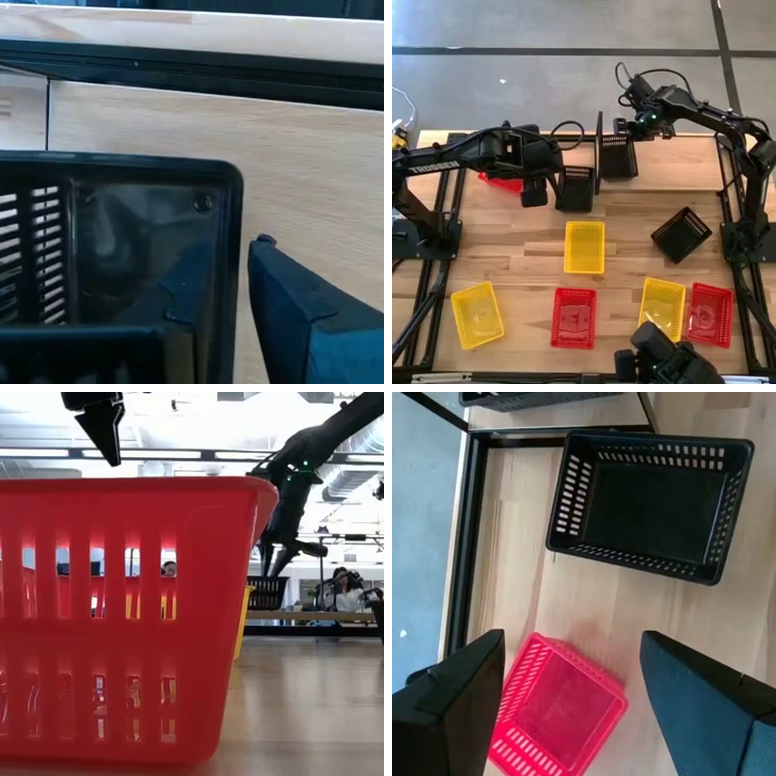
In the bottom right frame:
- What forward advance puts the fingertips level with the tilted red basket at column 556, row 711?
- approx. 0.230 m
- Using the camera on my hand, how far up or down is the tilted red basket at column 556, row 711 from where I point?
- down by 0.216 m
